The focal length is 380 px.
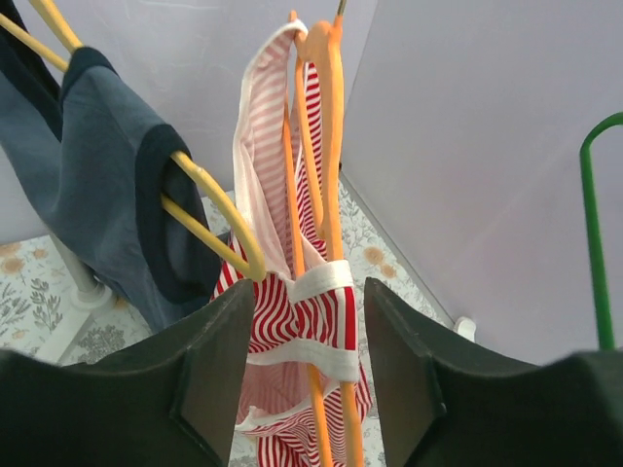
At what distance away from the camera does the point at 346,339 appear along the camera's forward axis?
165mm

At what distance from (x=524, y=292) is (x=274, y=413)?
44.3 centimetres

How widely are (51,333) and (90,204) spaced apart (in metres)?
0.357

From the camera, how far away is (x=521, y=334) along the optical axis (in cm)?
56.7

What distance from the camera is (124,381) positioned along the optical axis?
1.86 inches

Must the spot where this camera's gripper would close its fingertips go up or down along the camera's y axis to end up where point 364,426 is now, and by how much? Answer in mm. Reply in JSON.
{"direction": "down", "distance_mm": 245}

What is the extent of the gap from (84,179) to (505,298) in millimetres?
565

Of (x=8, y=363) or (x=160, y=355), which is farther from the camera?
(x=160, y=355)

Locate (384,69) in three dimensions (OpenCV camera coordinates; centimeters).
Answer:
(12.6, -29.4, 66.5)

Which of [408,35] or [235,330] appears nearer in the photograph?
[235,330]

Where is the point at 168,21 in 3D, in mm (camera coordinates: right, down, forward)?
(-189, -285, 500)

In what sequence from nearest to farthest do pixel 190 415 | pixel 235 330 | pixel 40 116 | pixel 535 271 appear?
pixel 190 415
pixel 235 330
pixel 40 116
pixel 535 271

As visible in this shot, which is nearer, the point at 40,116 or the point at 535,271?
the point at 40,116

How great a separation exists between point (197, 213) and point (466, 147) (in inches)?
17.84

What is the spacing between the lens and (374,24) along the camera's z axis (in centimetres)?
65.4

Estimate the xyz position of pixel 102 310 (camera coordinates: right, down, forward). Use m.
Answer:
(-0.303, 0.106, 0.550)

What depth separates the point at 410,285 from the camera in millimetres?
694

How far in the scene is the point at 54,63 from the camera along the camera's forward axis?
0.790 feet

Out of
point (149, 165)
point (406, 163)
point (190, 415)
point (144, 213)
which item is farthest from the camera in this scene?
point (406, 163)

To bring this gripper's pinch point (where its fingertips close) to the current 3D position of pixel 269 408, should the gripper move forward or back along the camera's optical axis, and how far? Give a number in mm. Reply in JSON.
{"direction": "forward", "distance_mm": 104}

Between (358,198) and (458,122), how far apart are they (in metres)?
0.282

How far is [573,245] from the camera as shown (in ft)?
1.542

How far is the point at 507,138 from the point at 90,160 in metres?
0.489

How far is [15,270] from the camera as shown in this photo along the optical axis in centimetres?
57.3

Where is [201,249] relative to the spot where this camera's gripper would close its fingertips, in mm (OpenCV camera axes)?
(-85, -10, 149)

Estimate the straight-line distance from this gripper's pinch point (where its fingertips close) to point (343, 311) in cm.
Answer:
2.5

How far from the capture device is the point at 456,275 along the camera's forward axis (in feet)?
2.129
